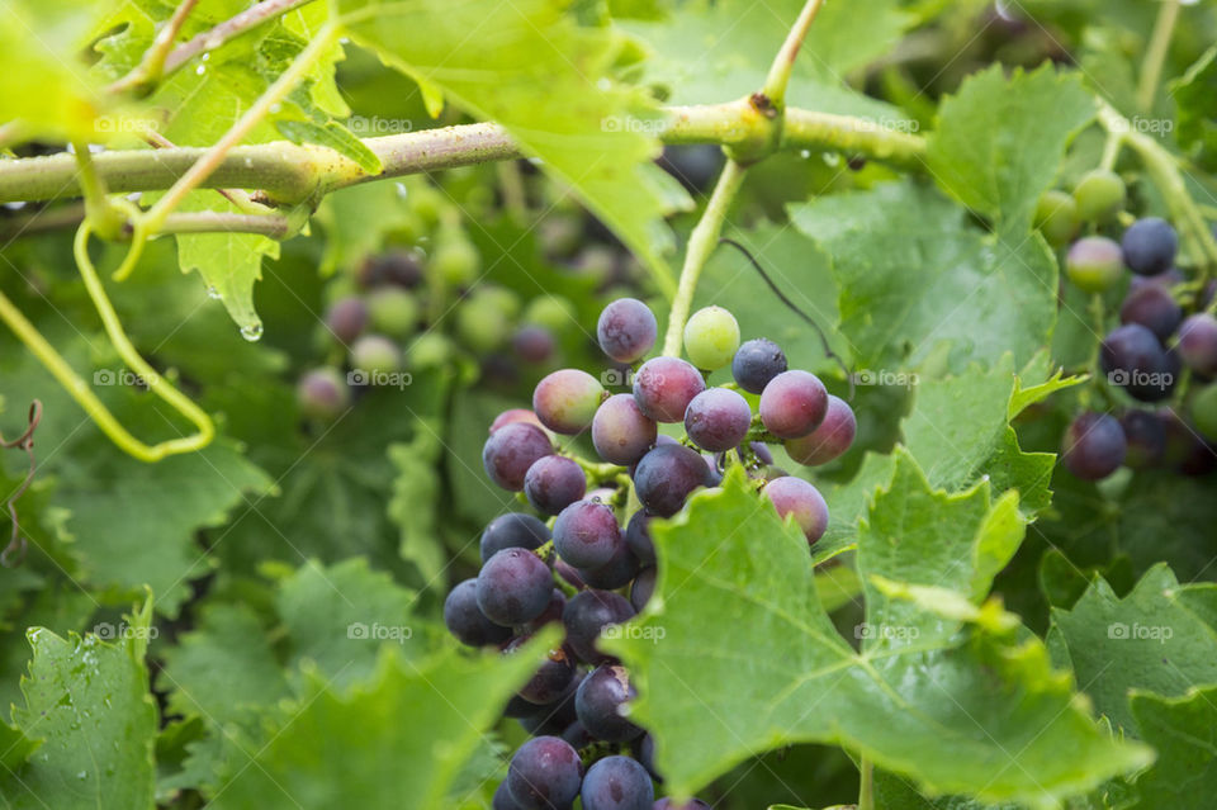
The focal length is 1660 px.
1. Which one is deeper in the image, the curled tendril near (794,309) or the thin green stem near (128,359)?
The curled tendril
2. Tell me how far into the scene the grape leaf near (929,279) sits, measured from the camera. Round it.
~44 centimeters
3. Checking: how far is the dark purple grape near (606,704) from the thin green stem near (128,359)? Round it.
~11 centimeters
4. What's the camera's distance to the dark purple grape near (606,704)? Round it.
~33 centimeters
